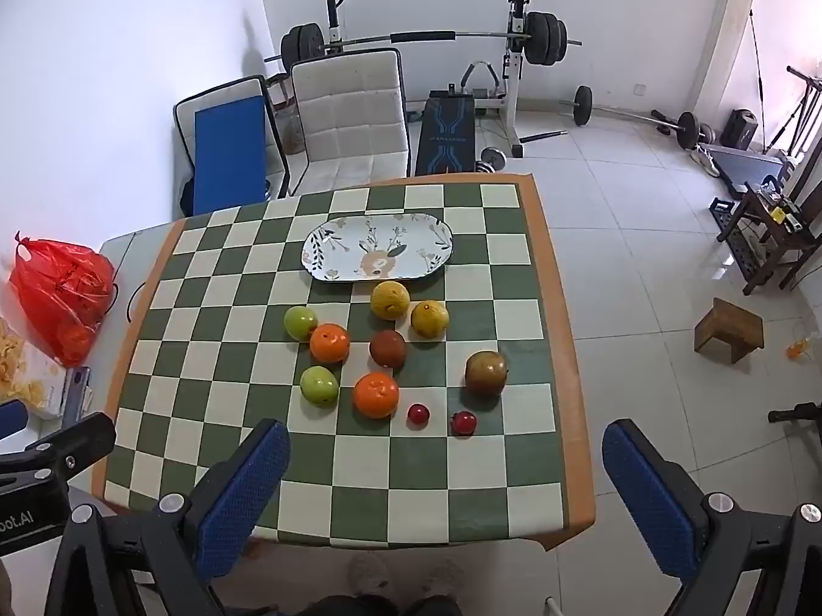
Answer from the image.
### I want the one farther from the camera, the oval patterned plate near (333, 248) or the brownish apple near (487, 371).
The oval patterned plate.

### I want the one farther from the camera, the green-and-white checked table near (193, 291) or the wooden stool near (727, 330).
The wooden stool.

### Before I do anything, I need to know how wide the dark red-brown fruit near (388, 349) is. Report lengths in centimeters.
5.5 centimeters.

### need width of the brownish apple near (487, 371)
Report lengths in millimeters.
58 millimeters.

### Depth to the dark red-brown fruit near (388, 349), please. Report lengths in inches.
20.8 inches.

